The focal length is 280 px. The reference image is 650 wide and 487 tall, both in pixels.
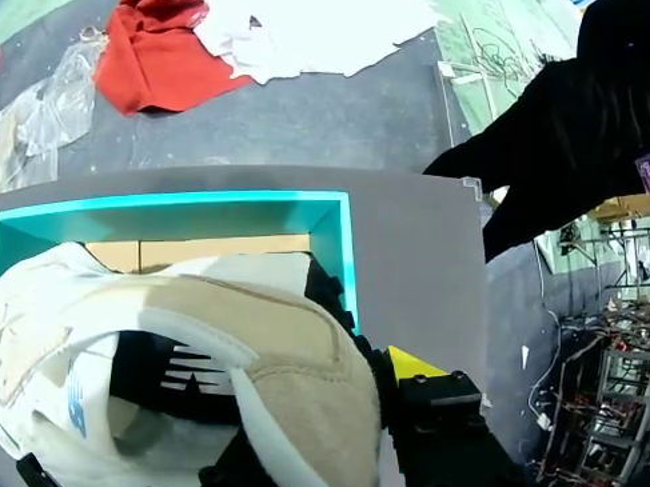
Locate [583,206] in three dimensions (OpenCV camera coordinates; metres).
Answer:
(0.604, -0.093, 0.455)

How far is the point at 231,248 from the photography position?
31.5 cm

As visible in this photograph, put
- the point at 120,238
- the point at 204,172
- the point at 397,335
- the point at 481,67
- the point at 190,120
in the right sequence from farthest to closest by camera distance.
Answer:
the point at 481,67
the point at 190,120
the point at 397,335
the point at 204,172
the point at 120,238

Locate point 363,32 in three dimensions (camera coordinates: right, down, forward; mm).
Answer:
(177, -1220, 1295)

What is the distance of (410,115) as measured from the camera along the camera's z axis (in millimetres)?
1337

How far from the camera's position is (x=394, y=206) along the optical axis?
1.252 ft

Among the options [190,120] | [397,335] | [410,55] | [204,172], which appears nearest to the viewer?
[204,172]

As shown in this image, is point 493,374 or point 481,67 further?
point 481,67

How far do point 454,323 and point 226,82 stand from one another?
4.355 feet

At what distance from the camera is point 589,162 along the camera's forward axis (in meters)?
0.352

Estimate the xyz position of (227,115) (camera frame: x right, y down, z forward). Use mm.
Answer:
(-451, -568, 1129)

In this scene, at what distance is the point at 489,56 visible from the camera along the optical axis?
5.264 ft

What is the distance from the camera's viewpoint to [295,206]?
0.217 metres

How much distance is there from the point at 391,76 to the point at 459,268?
1361 mm

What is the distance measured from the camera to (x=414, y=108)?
1.348 meters

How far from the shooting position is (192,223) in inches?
9.34

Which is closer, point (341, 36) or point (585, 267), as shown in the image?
point (341, 36)

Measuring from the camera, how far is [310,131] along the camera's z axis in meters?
1.210

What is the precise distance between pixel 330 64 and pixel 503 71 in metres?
1.511

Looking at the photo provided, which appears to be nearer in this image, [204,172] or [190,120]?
[204,172]

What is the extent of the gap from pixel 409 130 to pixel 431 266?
45.57 inches

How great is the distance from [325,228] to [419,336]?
22.5cm

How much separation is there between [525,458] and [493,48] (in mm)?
3398
